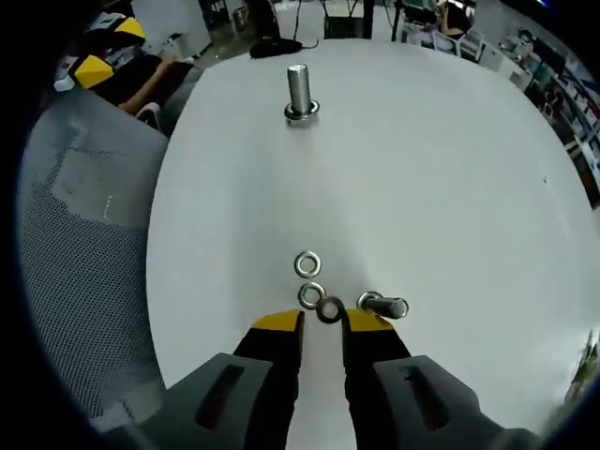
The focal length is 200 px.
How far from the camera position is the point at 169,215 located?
0.531ft

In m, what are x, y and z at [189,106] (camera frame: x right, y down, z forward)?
(-0.213, -0.199, 0.241)

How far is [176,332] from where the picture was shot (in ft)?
0.39

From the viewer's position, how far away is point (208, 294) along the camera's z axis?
0.13 metres

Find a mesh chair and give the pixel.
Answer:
[79,243]

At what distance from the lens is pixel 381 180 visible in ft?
0.53

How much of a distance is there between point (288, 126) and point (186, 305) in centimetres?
20.0

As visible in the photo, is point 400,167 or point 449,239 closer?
point 449,239

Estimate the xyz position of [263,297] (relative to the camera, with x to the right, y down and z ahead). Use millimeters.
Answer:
(-37, 53, 131)

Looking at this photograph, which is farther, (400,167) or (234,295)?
(400,167)

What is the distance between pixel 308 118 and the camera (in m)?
0.18

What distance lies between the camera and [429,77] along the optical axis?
24.4cm

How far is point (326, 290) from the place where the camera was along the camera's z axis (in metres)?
0.13

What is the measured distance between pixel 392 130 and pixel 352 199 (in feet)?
0.33

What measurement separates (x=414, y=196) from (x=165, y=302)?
9.50 inches

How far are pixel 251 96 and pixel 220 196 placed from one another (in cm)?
16.7

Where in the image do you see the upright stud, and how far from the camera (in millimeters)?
[299,94], 157 millimeters

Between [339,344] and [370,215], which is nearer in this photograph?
[339,344]

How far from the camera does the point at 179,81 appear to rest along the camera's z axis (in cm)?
52.9
